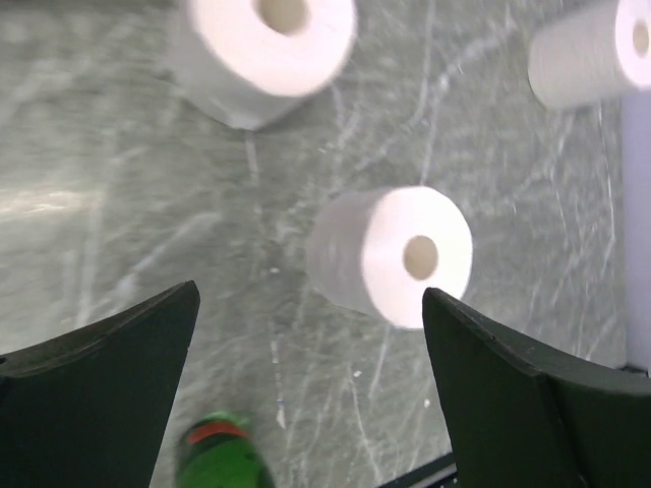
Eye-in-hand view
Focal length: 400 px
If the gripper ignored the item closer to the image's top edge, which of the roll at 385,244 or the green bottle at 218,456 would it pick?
The green bottle.
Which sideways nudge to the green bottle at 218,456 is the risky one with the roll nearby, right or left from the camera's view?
Right.
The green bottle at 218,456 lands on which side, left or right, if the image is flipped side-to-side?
Right.
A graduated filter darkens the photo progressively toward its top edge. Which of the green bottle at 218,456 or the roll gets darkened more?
The roll.
